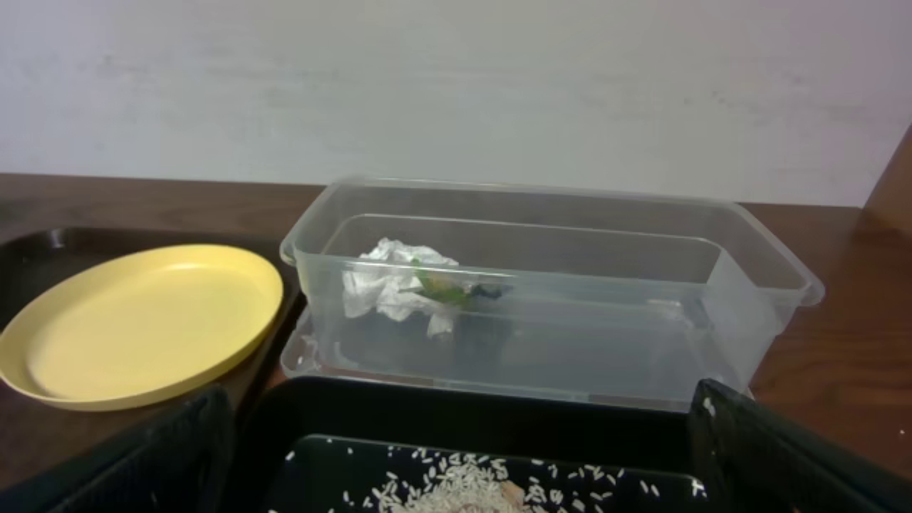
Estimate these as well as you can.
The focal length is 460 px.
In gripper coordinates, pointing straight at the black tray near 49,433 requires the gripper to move down.
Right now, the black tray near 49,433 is 30.6 cm from the gripper tips.
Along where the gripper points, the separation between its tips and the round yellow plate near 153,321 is 23.3 cm.
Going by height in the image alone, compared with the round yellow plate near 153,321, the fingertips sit lower.
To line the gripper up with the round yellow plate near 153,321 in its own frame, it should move 23.7 cm to the left and 12.7 cm down.
